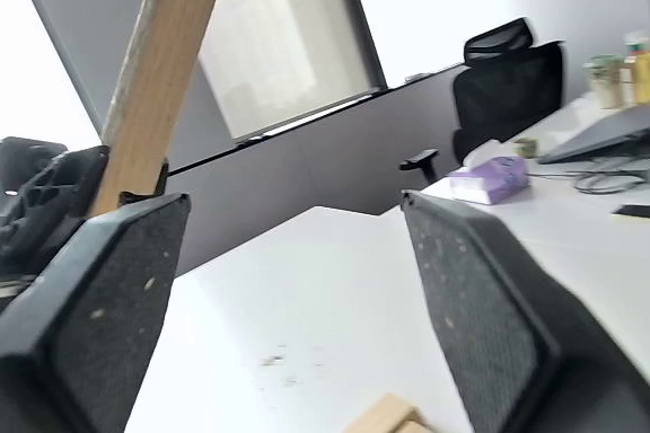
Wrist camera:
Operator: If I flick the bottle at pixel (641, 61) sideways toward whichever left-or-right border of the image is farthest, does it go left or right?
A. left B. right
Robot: A
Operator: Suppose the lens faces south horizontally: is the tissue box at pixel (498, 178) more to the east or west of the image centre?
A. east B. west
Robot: B
